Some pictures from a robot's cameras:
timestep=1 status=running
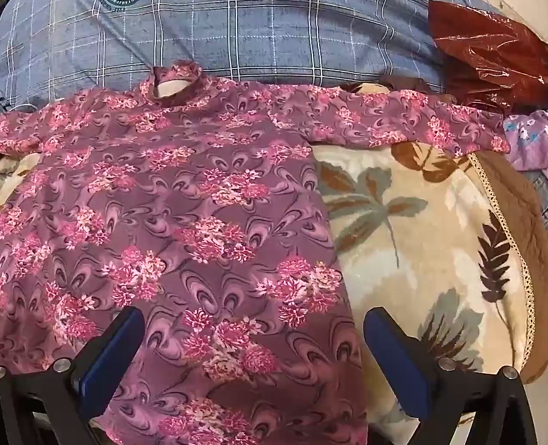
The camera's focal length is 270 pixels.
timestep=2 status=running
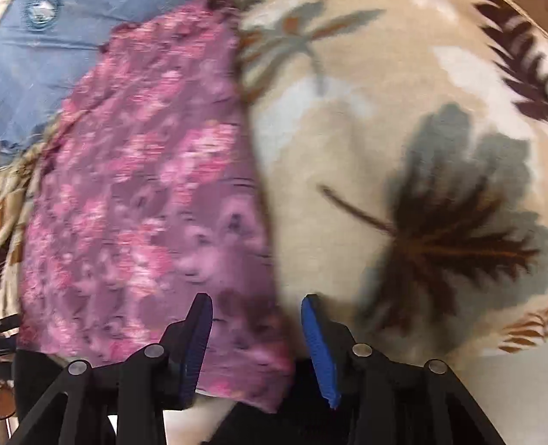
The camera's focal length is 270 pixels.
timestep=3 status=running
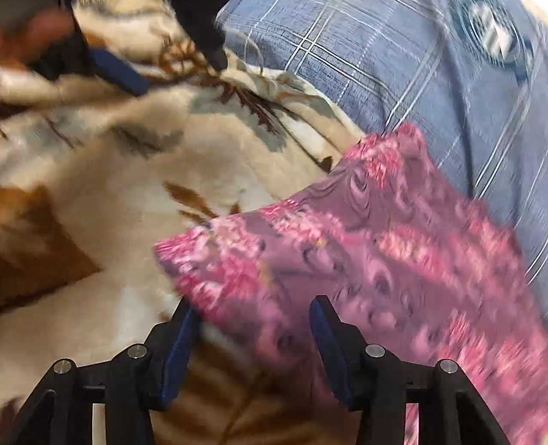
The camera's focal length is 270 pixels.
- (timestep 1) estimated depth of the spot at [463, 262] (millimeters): 241
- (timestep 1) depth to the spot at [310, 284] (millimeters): 208
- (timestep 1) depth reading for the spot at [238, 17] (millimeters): 386
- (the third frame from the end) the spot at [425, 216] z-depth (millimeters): 280
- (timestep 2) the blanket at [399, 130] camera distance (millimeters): 119
